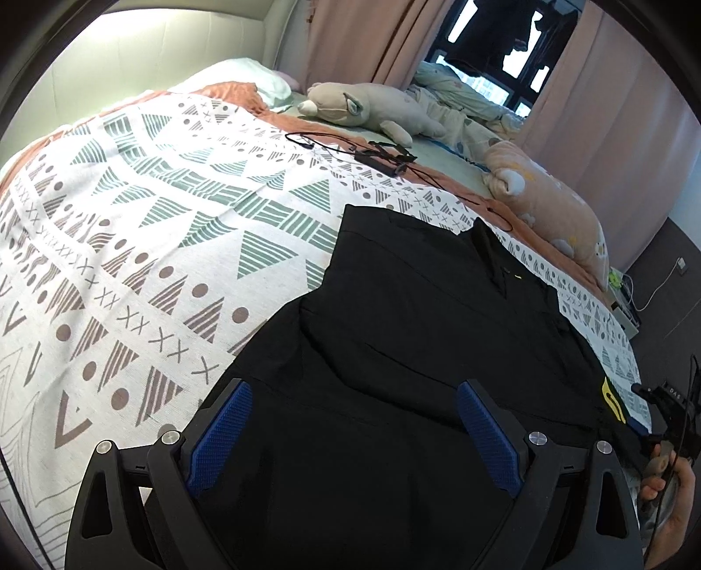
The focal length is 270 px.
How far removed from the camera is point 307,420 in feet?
0.56

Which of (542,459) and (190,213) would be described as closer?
(542,459)

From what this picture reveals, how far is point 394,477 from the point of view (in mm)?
163

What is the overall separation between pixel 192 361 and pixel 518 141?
157.5 centimetres

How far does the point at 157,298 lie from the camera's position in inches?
7.68

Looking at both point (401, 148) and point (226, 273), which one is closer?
point (226, 273)

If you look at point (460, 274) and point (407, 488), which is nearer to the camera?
point (407, 488)

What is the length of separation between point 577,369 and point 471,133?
1.29 metres

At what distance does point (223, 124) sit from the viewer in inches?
18.82

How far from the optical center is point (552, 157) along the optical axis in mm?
958

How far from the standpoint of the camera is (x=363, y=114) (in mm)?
745

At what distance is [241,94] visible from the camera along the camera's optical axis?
0.58 meters

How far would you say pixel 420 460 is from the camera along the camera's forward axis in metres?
0.18

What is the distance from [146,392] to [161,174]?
35.6 cm

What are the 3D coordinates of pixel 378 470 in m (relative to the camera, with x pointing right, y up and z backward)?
(0.019, -0.116, -0.164)

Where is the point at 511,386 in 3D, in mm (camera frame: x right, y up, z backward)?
(177, -91, -250)

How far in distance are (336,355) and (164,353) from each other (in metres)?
0.14
